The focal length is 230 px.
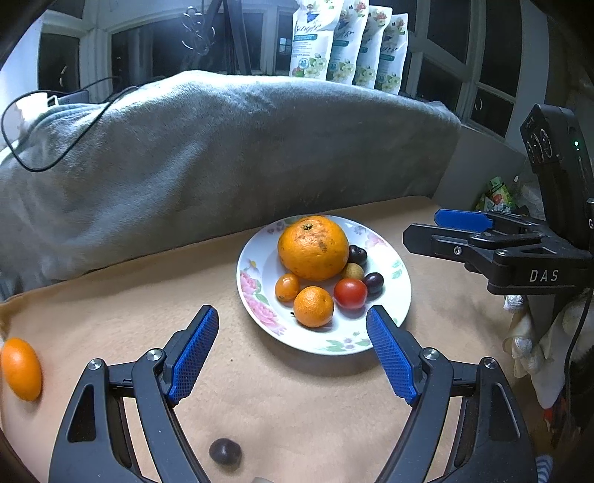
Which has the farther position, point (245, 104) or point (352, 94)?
point (352, 94)

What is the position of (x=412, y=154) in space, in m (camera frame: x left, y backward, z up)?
(-0.190, -0.306, 0.147)

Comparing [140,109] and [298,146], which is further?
[298,146]

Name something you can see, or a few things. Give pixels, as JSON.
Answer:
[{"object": "dark plum", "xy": [225, 451]}]

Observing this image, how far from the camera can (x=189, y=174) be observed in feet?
0.61

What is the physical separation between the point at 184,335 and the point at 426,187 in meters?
0.45

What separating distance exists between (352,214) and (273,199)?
125 millimetres

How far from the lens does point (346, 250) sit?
0.22m

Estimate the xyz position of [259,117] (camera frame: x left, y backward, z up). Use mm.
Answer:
(31, -186, 119)

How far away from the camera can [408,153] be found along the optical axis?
0.990ft

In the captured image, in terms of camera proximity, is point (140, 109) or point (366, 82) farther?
point (366, 82)

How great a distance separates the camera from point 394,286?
0.729 ft

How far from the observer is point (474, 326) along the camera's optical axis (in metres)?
0.20

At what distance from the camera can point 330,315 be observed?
0.19 metres

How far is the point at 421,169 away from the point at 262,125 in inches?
11.56

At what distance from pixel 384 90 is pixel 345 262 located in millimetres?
433

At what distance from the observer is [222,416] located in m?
0.14

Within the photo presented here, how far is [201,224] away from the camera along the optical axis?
0.744 ft
